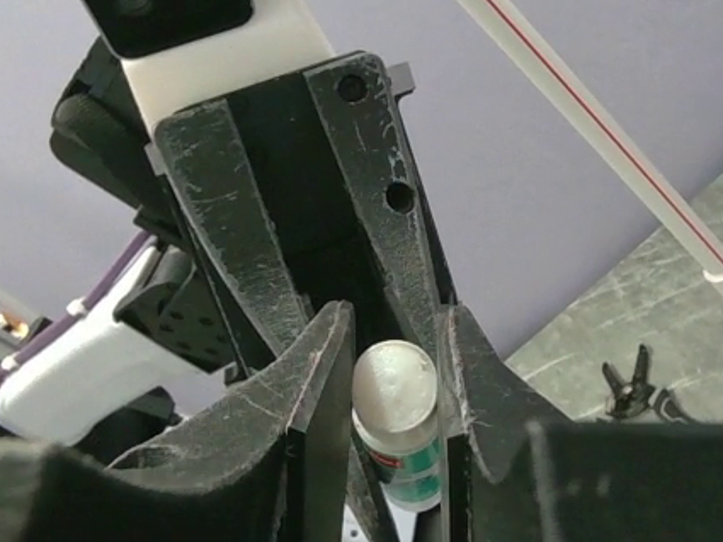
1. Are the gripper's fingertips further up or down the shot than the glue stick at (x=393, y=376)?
The gripper's fingertips are further up in the shot.
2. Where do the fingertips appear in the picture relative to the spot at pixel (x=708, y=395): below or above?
The fingertips appear above the spot at pixel (x=708, y=395) in the picture.
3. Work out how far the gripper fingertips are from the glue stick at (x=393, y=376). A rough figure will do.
2 centimeters away.
